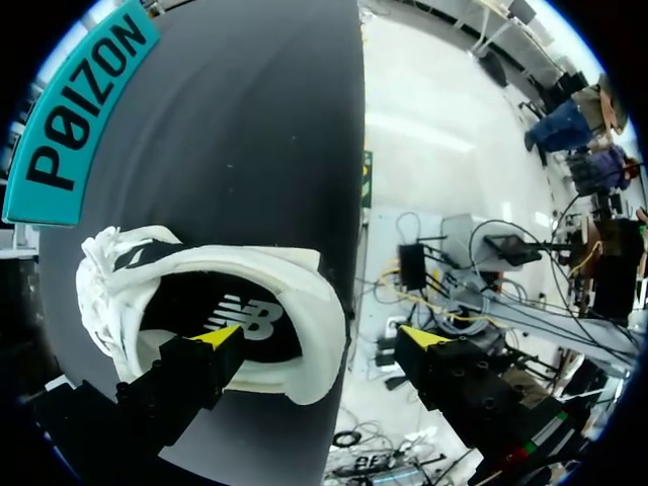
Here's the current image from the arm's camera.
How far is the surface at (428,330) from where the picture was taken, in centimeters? 85.9 centimeters
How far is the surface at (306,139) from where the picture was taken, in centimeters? 18.5 centimeters
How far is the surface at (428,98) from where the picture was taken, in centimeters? 102.0 centimeters
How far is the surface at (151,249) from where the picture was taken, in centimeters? 11.7 centimeters
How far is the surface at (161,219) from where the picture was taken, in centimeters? 17.2 centimeters
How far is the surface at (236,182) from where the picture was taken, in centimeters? 17.9 centimeters
